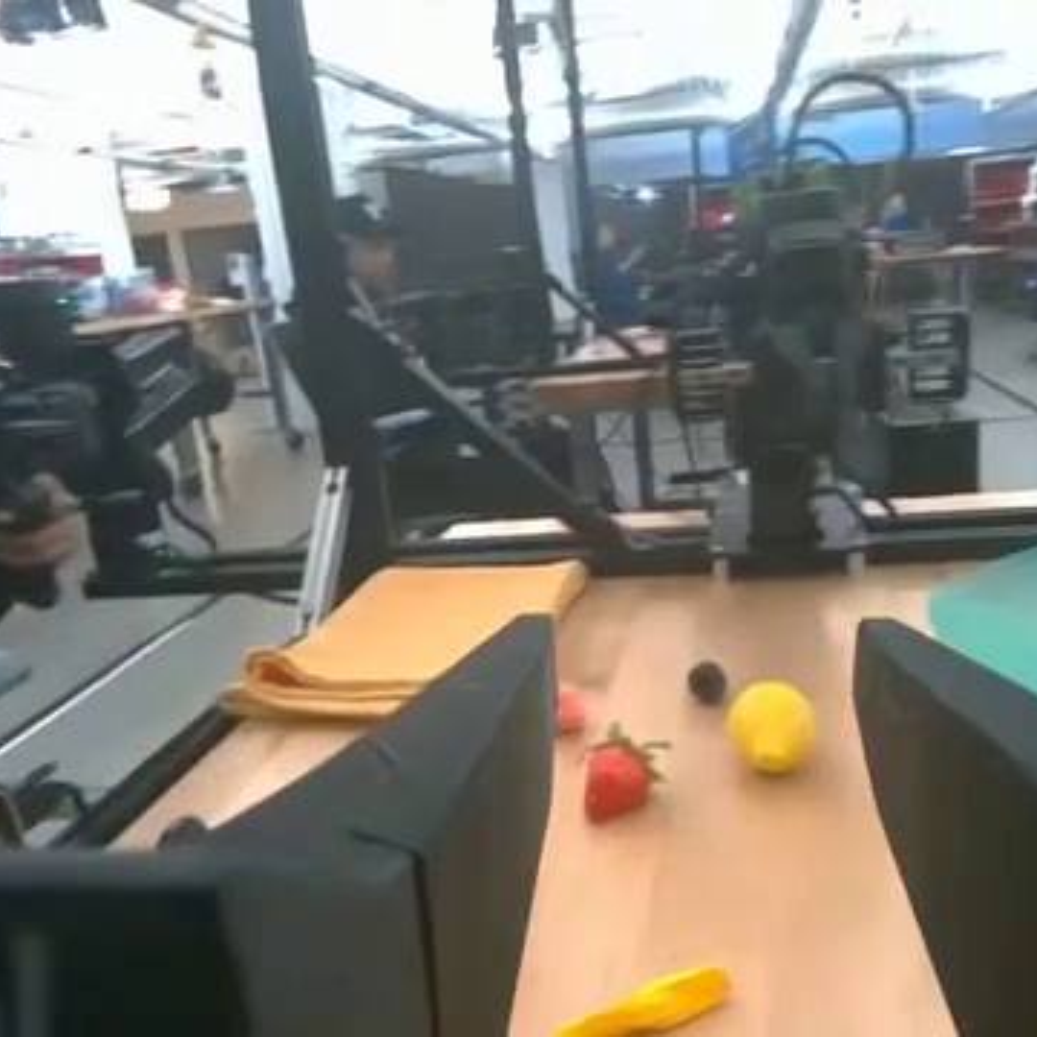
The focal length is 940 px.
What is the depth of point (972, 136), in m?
5.00
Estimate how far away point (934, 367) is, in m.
0.60
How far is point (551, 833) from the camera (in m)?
0.45
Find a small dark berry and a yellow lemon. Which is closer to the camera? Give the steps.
Small dark berry: at (704, 678), depth ≈ 55.4 cm
Yellow lemon: at (767, 718), depth ≈ 46.1 cm
Comparison: 46.1 < 55.4
Answer: yellow lemon
